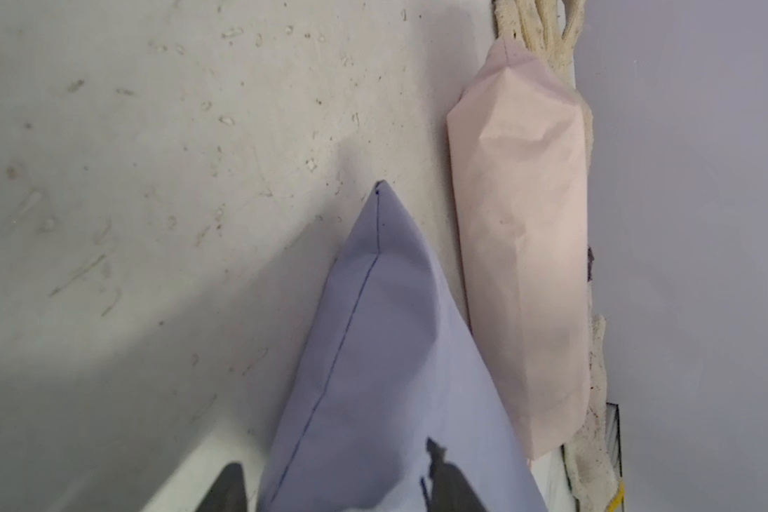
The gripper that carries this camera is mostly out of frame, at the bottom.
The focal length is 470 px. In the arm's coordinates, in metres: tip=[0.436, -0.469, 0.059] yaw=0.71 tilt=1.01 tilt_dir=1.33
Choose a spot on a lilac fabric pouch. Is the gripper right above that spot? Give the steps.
Lilac fabric pouch: at (352, 502)
Where the gripper would land: (328, 482)
Offset right in the image ~ 0.002 m
Offset up in the image ~ -0.003 m
Image right, in the arm's axes = (cos(yaw), sin(yaw)) = (cos(0.71), sin(0.71)) = (0.758, 0.652)
Image up, in the arm's axes = (-sin(yaw), cos(yaw)) = (-0.652, 0.758)
Move = offset right * image right + offset up * image up = 0.002 * (0.758, 0.652) + (-0.003) * (-0.652, 0.758) = (0.003, -0.001) m
New position = tip + move = (0.436, -0.469) + (0.003, -0.001) = (0.439, -0.470) m
Distance to move = sqrt(0.003**2 + (-0.001)**2) = 0.003 m
Lined up (within 0.02 m)? 0.003 < 0.02, so yes
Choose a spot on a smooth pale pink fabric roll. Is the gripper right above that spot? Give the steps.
Smooth pale pink fabric roll: at (515, 119)
Where the gripper would land: (328, 482)
Offset right in the image ~ 0.084 m
Offset up in the image ~ 0.086 m
Image right, in the arm's axes = (cos(yaw), sin(yaw)) = (cos(0.71), sin(0.71)) = (0.758, 0.652)
Image up, in the arm's axes = (-sin(yaw), cos(yaw)) = (-0.652, 0.758)
Move = offset right * image right + offset up * image up = 0.084 * (0.758, 0.652) + 0.086 * (-0.652, 0.758) = (0.008, 0.120) m
New position = tip + move = (0.436, -0.469) + (0.008, 0.120) = (0.444, -0.349) m
Distance to move = sqrt(0.008**2 + 0.120**2) = 0.120 m
Lined up (within 0.02 m)? 0.120 >= 0.02, so no
